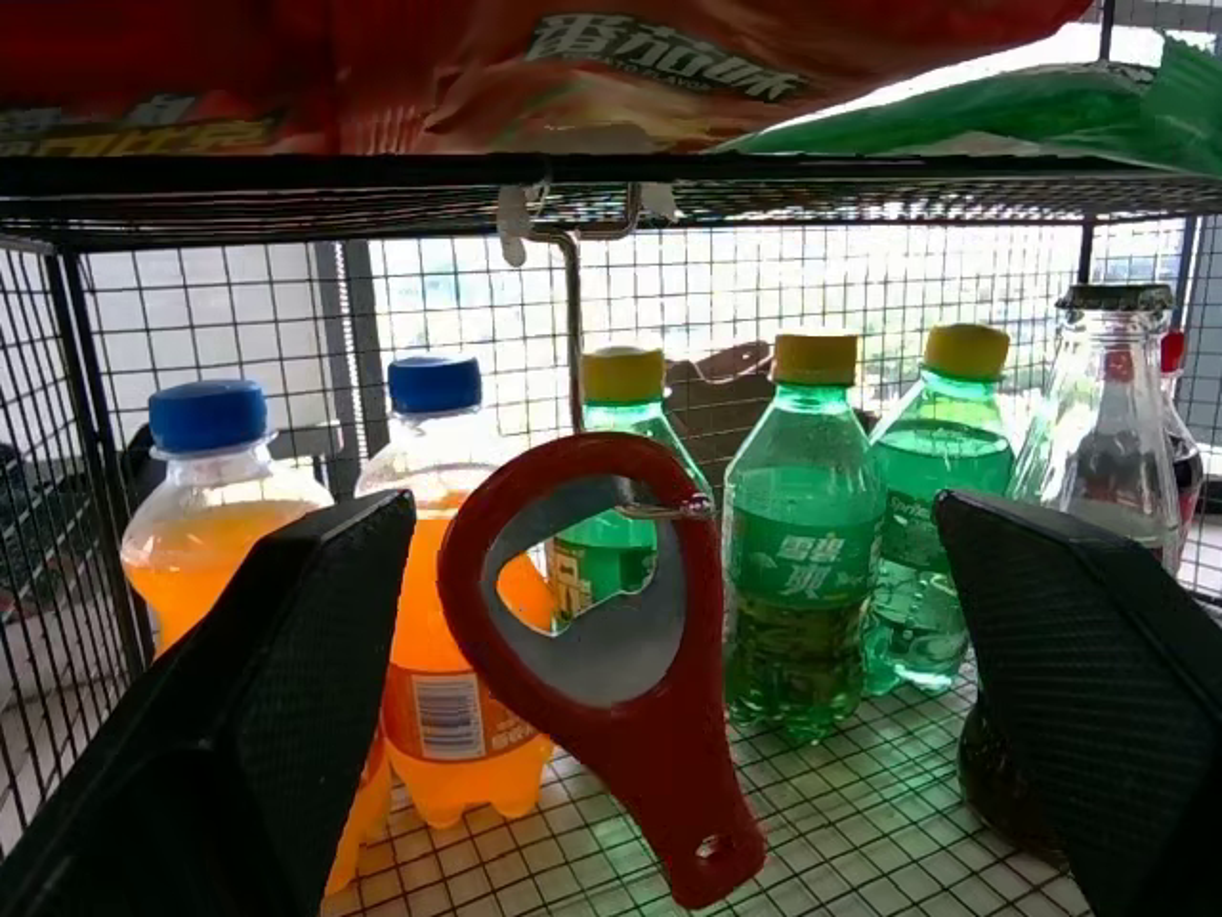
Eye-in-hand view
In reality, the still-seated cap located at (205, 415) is 2.0 centimetres wide.
